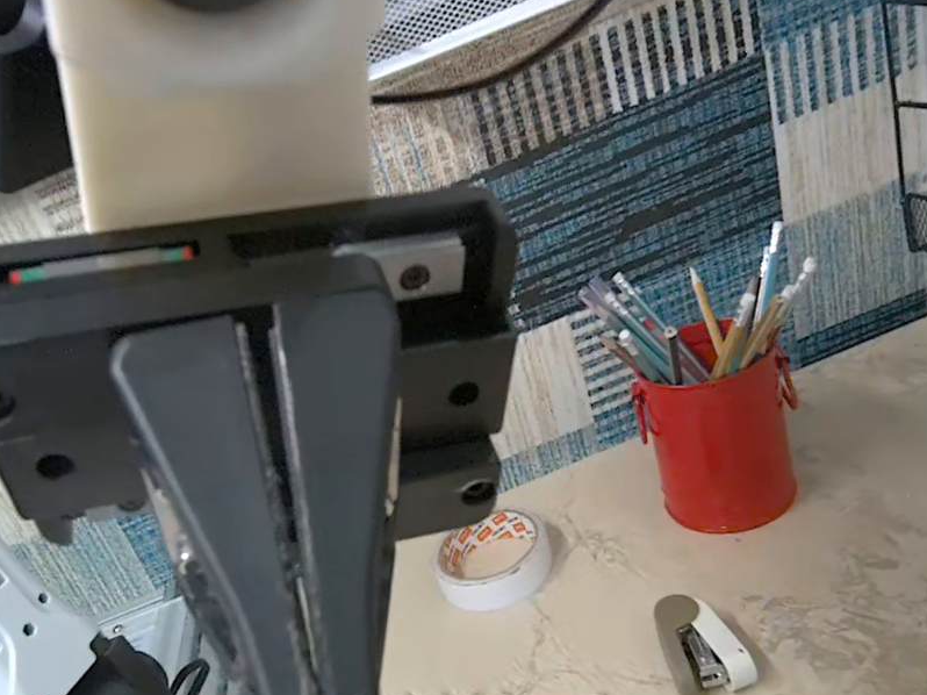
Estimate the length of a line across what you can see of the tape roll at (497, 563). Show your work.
True size: about 9.0 cm
Edges: (439, 586), (550, 539)
Size in pixels = sqrt((550 - 439)^2 + (586 - 539)^2) = 121 px
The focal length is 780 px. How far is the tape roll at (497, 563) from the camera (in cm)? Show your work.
Depth = focal length * true size / size in pixels = 780 * 9.0 / 121 = 58.0 cm
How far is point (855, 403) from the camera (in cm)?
62.7
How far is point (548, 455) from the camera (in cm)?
77.5
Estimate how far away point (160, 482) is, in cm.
12.6
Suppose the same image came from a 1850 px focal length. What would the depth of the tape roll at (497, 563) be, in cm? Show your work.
Depth = focal length * true size / size in pixels = 1850 * 9.0 / 121 = 137.6 cm
